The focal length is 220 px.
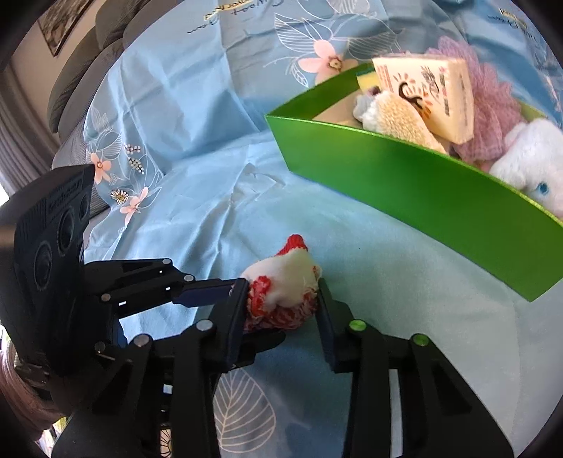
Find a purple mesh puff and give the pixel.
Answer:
[493, 102]

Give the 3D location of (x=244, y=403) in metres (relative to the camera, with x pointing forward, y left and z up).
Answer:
(0.108, 0.026, -0.116)

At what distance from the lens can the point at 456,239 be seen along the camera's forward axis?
0.362ft

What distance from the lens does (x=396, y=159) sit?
11.1 centimetres

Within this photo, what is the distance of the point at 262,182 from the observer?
0.251 meters

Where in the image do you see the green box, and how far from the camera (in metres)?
(422, 197), 0.115 metres

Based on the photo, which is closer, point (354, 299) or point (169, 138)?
point (354, 299)

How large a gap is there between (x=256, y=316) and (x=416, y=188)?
0.118 m

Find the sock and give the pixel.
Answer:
(281, 296)

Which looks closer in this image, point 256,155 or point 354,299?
point 354,299

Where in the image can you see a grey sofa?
[81,67]

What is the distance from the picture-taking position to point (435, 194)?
10.4 centimetres

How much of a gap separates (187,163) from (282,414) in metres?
0.442

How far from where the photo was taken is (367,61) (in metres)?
0.221

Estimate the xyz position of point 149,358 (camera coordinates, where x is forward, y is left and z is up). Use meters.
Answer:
(0.056, 0.047, -0.045)

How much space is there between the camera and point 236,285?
0.351 ft

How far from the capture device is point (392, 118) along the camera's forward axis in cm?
9.7

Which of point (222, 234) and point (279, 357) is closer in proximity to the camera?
point (279, 357)

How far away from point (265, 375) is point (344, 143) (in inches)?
6.47

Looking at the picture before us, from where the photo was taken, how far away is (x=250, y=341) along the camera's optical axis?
10.5 cm

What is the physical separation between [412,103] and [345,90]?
0.514 feet
